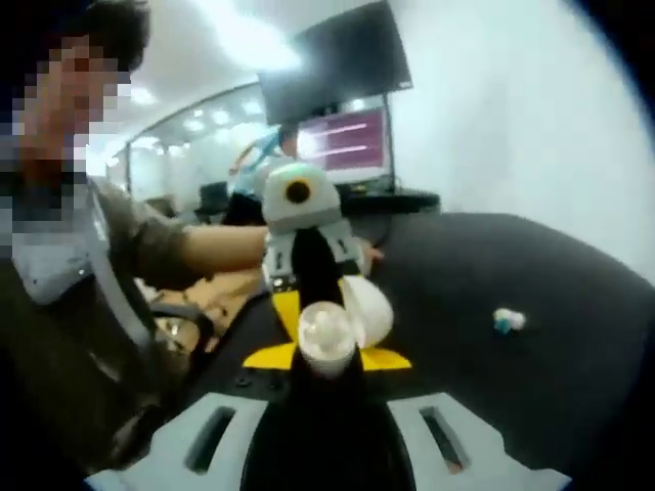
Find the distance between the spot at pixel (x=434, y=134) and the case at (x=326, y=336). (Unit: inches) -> approximately 55.5 in
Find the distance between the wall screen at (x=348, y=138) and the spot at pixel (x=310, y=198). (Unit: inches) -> approximately 22.7 in
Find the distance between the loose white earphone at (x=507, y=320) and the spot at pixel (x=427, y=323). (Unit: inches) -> approximately 2.6 in
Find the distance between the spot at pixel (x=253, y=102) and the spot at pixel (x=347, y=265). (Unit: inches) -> approximately 120.3 in
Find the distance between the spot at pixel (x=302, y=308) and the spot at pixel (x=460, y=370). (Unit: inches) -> approximately 4.5 in
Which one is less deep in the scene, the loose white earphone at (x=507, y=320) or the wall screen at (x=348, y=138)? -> the loose white earphone
